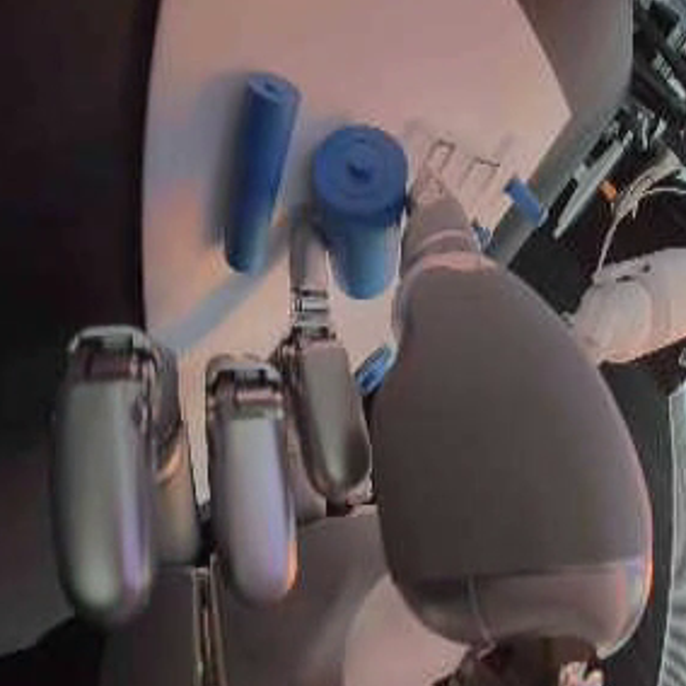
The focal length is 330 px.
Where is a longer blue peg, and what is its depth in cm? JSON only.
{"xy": [259, 172], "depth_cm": 8.0}
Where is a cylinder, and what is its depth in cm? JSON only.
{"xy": [358, 206], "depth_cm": 11.2}
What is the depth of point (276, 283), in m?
0.148
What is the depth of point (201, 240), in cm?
10.1
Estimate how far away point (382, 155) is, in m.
0.117
